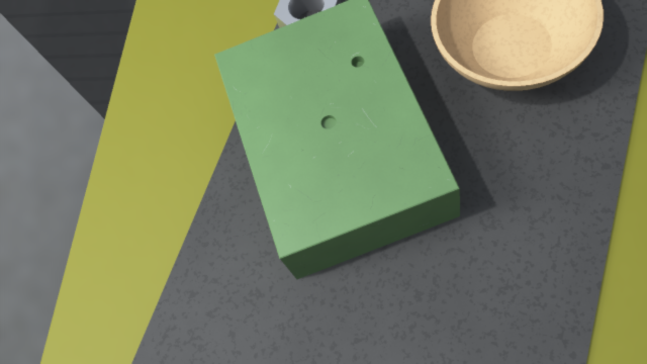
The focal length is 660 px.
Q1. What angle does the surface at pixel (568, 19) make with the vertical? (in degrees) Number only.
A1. 43

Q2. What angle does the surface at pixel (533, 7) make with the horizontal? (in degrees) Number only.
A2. 41

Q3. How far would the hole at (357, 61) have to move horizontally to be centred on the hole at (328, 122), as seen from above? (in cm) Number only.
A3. 4.2

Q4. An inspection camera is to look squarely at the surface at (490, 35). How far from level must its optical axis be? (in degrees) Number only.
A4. 90

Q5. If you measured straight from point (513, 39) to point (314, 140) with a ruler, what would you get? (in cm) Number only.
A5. 14.4

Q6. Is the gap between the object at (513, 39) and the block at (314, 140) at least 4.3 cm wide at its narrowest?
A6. no

